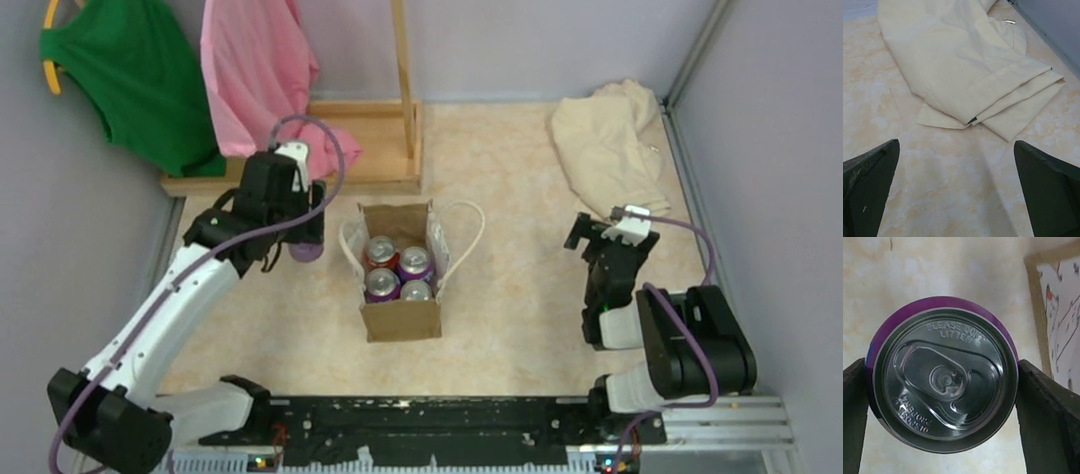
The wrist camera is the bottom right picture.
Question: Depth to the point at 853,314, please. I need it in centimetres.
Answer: 32.5 centimetres.

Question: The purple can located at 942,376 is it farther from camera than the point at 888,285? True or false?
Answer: False.

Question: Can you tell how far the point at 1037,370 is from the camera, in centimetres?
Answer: 13.0 centimetres.

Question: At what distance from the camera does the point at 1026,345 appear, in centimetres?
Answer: 33.3 centimetres.

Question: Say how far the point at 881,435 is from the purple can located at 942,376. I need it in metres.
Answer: 0.250 metres.

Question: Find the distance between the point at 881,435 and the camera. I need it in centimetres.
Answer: 34.8 centimetres.

